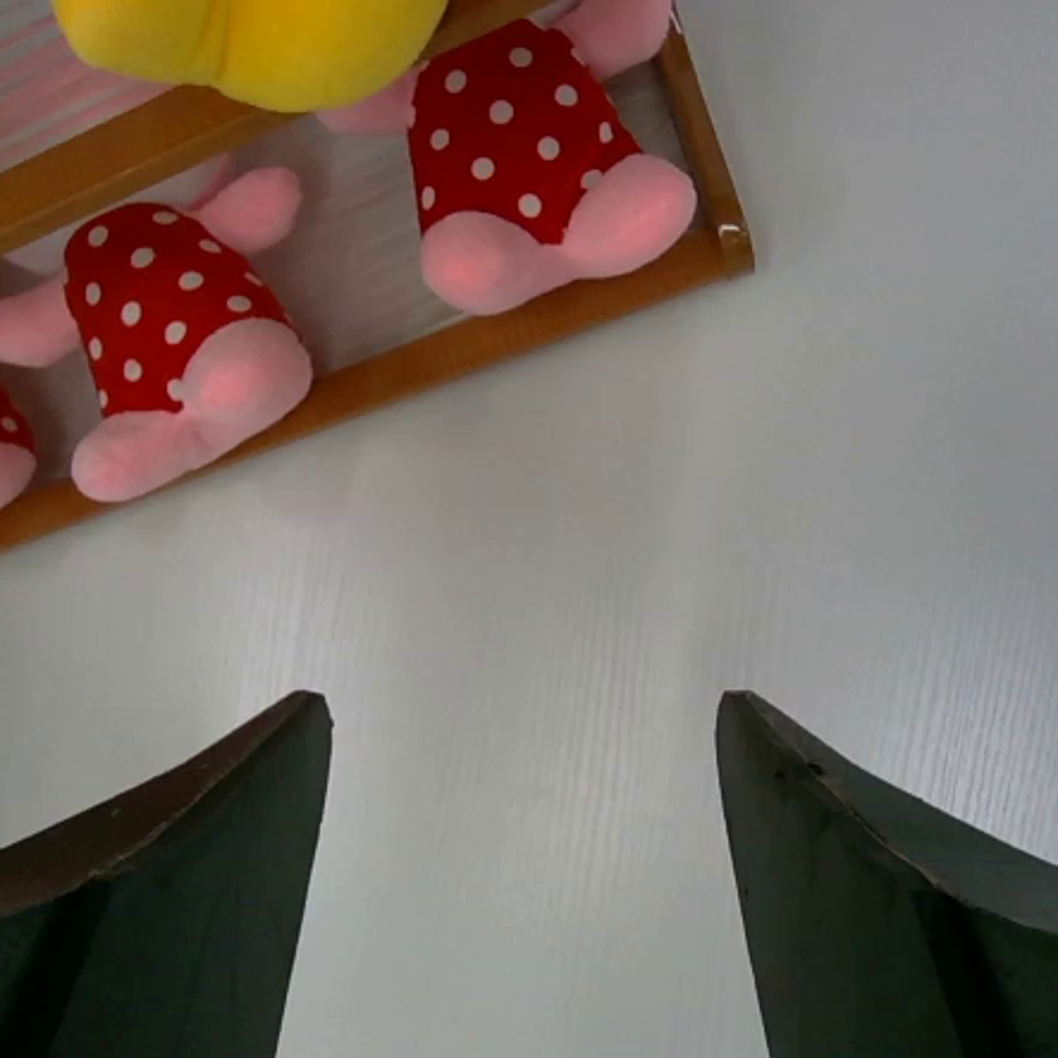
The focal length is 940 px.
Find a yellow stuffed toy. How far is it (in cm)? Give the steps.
Pixel: (275, 53)
Endpoints: (80, 56), (416, 56)
Apparent size = 416 - 80 = 336 px
True size: about 7.6 cm
Distance = focal length * true size / apparent size = 940 * 7.6 / 336 = 21.3 cm
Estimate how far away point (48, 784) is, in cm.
44.6
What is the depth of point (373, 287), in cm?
40.0
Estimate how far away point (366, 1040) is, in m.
0.406
